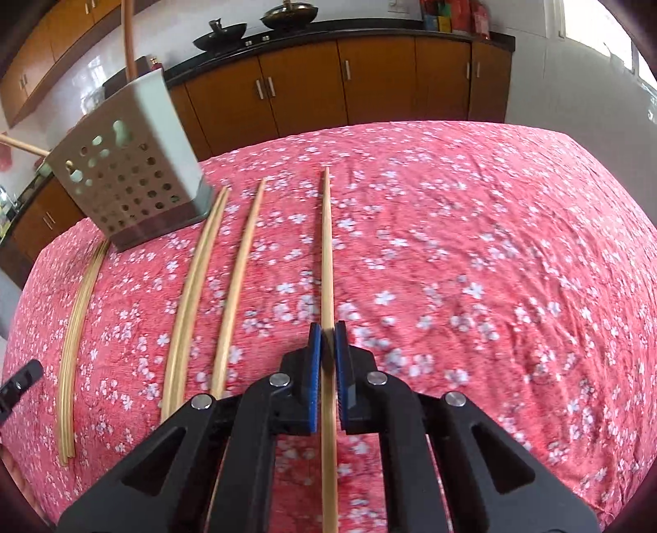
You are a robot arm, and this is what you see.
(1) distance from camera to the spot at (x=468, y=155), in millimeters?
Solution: about 228 mm
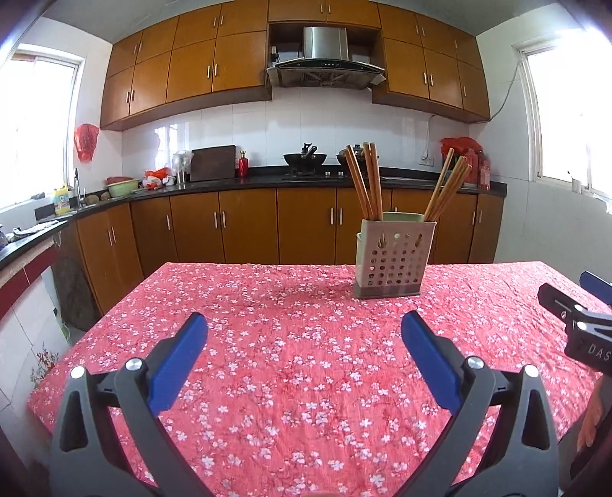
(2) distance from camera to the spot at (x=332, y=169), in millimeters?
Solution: about 1719 mm
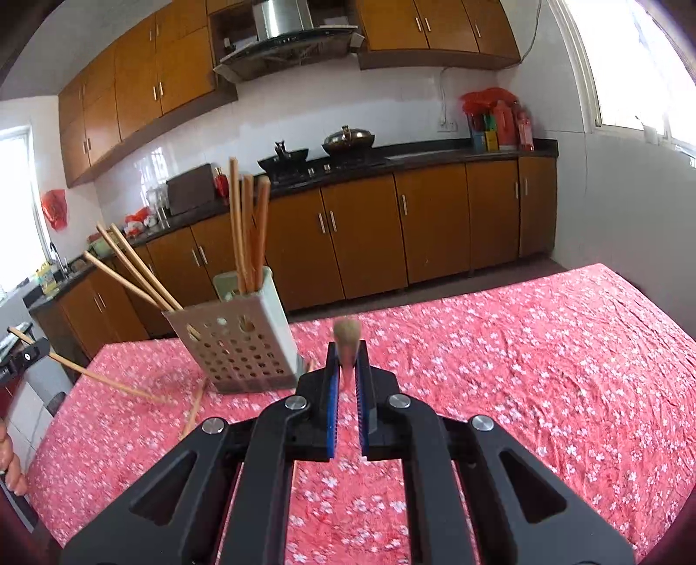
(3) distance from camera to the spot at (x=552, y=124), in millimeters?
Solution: about 1142 mm
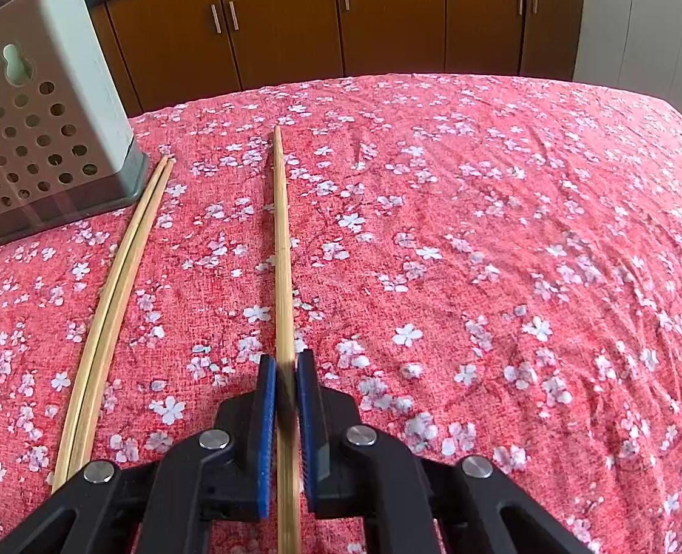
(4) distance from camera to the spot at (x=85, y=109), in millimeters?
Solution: about 146 mm
